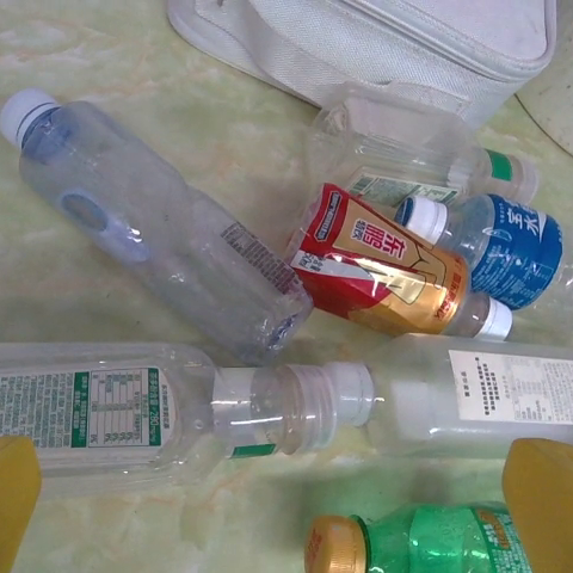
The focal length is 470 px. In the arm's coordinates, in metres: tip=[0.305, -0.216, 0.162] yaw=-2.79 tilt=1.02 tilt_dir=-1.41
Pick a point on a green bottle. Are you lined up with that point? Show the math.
Green bottle: pixel (420, 543)
Spot straight below the gripper: (181, 484)
Error right in the image ≈ 0.097 m
Error up in the image ≈ -0.023 m
Image right, in the arm's axes = (cos(yaw), sin(yaw)) = (cos(-2.79), sin(-2.79)) = (-0.939, -0.344)
Image up, in the arm's axes = (-sin(yaw), cos(yaw)) = (0.344, -0.939)
Move = error right * image right + error up * image up = 0.097 * (-0.939, -0.344) + (-0.023) * (0.344, -0.939) = (-0.099, -0.012) m
Goal = tip + move = (0.305, -0.216) + (-0.099, -0.012) = (0.206, -0.228) m
Distance to move = sqrt((-0.099)^2 + (-0.012)^2) = 0.100 m
Lined up (within 0.02 m)? 0.100 >= 0.02, so no
